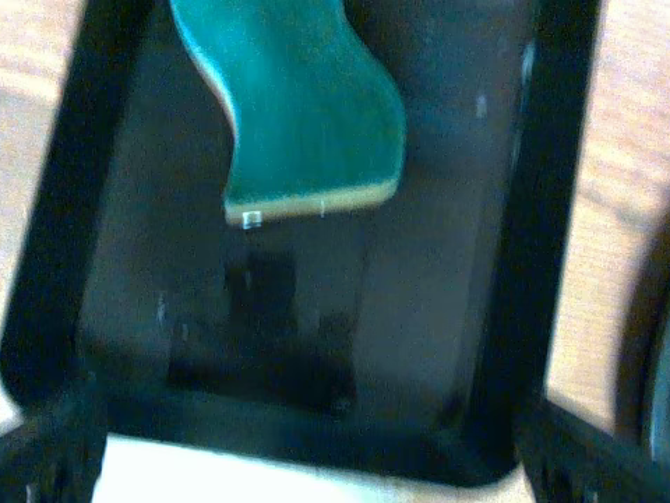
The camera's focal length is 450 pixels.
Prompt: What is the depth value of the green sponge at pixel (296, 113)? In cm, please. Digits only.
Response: 16.7

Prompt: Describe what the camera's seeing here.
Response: A blurry close-up of a wavy teal-green piece with a pale edge, possibly a sponge, in a shiny black tray on a light wood-look surface, with dark gripper tips at the lower corners.

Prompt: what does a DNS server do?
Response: It translates domain names into IP addresses.

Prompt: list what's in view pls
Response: A black tray, a curvy green sponge-like piece, a light wood-look surface, dark gripper tips, and part of a dark rounded item at the right edge.

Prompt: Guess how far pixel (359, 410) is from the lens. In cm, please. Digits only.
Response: 19.4

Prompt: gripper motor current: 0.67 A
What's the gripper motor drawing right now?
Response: The gripper motor is drawing 0.67 A.

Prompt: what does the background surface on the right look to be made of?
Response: It looks like light-coloured wood.

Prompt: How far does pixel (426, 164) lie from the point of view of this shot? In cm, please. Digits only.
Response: 20.6

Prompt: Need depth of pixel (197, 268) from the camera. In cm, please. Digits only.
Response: 18.6

